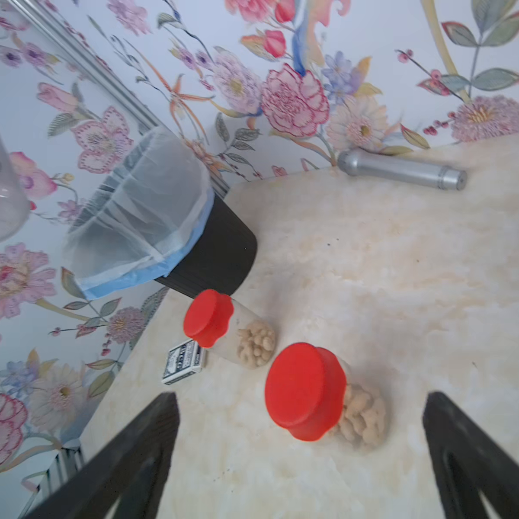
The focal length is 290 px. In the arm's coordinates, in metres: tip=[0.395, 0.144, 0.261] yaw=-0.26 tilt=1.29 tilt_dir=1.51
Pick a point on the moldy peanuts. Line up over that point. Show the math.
Moldy peanuts: pixel (363, 418)
Going straight down, the gripper lands at: (471, 498)
Offset right in the image ≈ -0.073 m
Offset up in the image ≈ 0.060 m
Image right, in the arm's axes = (cos(yaw), sin(yaw)) = (cos(-0.26), sin(-0.26)) = (0.966, -0.257)
Image up, in the arm's axes = (-sin(yaw), cos(yaw)) = (0.257, 0.966)
Move = offset right × image right + offset up × image up = -0.073 × (0.966, -0.257) + 0.060 × (0.257, 0.966) = (-0.055, 0.077) m
Goal = tip + move = (0.395, 0.144) + (-0.055, 0.077) = (0.340, 0.221) m
Distance to move = √((-0.055)² + 0.077²) = 0.095 m
Lined up before the move (within 0.02 m)? 0.095 ≥ 0.02, so no
